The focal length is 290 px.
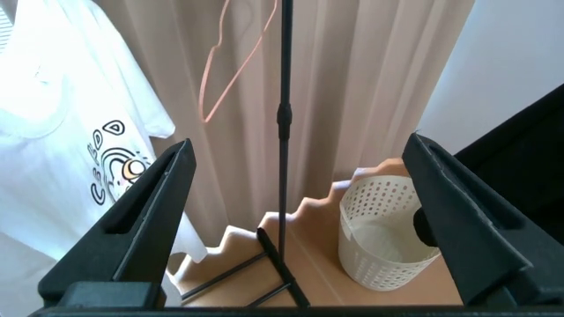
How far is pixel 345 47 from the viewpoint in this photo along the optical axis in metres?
0.903

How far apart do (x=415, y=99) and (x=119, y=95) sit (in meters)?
1.294

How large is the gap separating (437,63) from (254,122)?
0.902m

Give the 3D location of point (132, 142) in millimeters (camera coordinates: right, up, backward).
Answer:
(-290, 34, -565)

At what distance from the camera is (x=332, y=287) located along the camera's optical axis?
120.5 cm

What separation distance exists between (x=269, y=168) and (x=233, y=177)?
178 millimetres

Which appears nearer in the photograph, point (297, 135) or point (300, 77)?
point (300, 77)

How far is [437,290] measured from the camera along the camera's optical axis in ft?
3.933

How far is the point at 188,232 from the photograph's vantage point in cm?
80.7

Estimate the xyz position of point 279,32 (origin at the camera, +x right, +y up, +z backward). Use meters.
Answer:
(0.001, 0.341, -0.766)

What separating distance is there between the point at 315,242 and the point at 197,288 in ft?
1.831

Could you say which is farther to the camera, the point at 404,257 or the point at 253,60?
the point at 404,257

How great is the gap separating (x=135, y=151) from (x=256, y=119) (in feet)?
1.476

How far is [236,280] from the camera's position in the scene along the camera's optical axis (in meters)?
1.228

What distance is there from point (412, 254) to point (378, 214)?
222mm

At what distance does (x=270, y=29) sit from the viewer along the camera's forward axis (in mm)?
750

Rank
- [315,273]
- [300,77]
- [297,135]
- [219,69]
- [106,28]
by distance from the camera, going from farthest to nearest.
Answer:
[315,273] > [297,135] > [300,77] > [219,69] > [106,28]

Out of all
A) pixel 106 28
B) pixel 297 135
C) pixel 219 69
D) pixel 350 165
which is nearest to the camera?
pixel 106 28

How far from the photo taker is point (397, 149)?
5.458ft

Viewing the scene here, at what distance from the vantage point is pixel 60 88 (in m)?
0.396

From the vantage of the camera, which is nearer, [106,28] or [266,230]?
[106,28]

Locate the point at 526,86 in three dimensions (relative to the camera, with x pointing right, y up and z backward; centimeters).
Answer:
(93.0, 27.4, -106.4)

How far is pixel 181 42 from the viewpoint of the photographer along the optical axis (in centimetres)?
63.4
